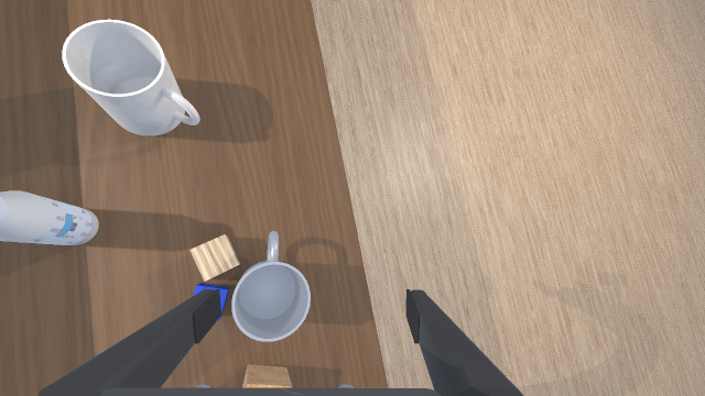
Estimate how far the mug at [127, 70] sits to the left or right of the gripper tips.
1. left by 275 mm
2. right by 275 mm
1.
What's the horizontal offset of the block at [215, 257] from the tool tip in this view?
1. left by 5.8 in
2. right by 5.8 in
1.
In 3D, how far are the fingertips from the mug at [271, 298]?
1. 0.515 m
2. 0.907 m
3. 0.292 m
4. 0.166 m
3.
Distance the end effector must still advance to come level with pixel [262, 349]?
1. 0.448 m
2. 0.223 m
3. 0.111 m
2.
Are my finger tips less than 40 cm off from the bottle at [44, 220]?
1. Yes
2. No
1.
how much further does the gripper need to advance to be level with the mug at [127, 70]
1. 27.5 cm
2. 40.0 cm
1.
